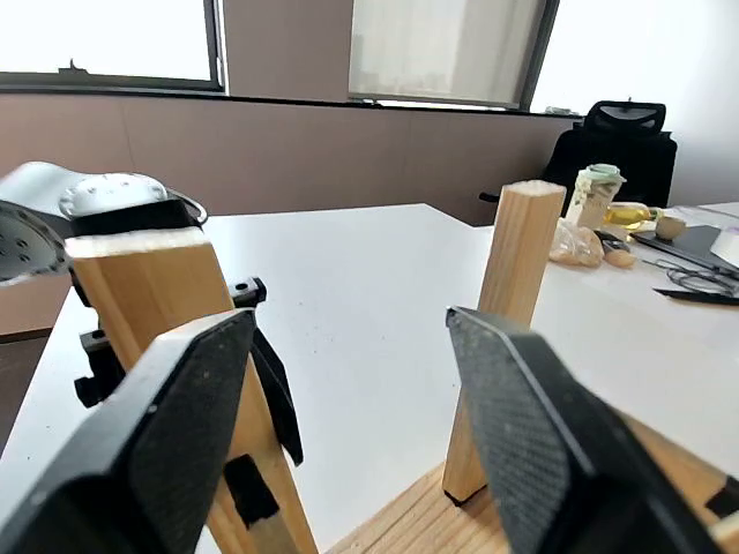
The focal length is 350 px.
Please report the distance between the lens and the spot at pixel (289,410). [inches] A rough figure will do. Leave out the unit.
6

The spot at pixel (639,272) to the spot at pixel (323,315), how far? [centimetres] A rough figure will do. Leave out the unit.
58

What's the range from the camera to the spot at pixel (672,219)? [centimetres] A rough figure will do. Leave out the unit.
75

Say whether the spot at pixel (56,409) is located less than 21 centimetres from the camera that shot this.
Nope

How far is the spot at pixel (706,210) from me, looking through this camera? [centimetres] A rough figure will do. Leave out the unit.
100

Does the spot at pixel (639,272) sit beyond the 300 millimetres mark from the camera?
Yep

